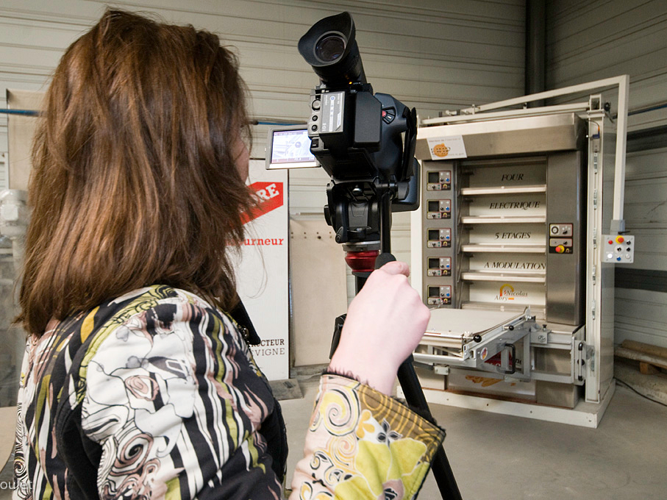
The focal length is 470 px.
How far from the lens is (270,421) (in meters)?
0.68

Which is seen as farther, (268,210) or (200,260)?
(268,210)

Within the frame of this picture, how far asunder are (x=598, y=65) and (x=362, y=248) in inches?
172

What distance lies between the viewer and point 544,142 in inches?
119

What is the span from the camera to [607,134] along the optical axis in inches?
121

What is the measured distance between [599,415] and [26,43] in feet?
16.7

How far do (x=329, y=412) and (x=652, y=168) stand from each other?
420 centimetres

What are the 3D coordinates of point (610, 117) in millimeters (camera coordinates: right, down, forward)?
(1846, -884, 3144)

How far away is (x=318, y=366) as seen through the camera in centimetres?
428

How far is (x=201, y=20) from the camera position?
4.11 metres

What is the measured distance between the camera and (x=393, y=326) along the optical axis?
0.63 meters

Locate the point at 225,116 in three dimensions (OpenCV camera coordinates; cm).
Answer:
(-16, -20, 68)

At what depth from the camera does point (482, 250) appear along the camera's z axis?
3407mm

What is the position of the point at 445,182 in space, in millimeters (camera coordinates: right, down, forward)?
(820, -495, 3443)

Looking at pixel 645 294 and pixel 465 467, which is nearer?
pixel 465 467

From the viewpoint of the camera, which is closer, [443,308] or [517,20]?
[443,308]

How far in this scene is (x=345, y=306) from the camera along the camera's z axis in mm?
4273

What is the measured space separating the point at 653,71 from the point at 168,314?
456 centimetres

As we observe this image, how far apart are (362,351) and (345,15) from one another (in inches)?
26.3

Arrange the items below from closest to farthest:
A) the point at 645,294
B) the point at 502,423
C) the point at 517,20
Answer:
the point at 502,423
the point at 645,294
the point at 517,20

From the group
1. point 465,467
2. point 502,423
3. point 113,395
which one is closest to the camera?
point 113,395

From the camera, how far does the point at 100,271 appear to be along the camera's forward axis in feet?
1.90

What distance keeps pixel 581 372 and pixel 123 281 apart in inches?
127
